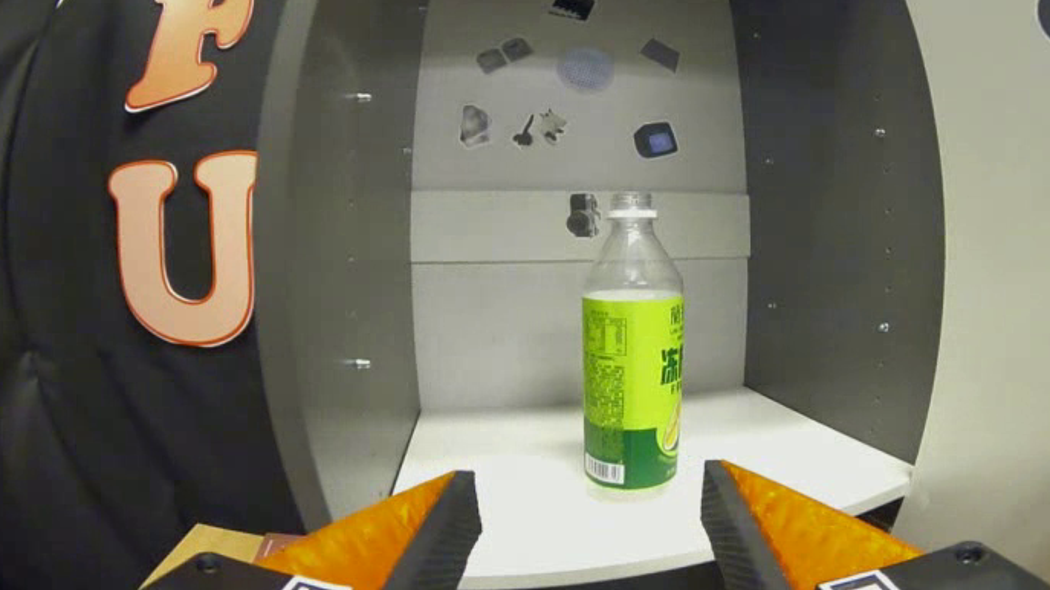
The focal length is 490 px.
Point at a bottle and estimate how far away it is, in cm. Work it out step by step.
Position in the image: (633, 288)
Edge pixels: (584, 340), (682, 340)
Span in the image = 682 - 584 = 98 px
Real span ≈ 5.6 cm
Depth = focal length * real span / span in the image = 490 * 5.6 / 98 = 28.0 cm
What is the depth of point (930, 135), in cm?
25.9
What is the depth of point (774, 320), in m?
0.45
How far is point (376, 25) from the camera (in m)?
0.26
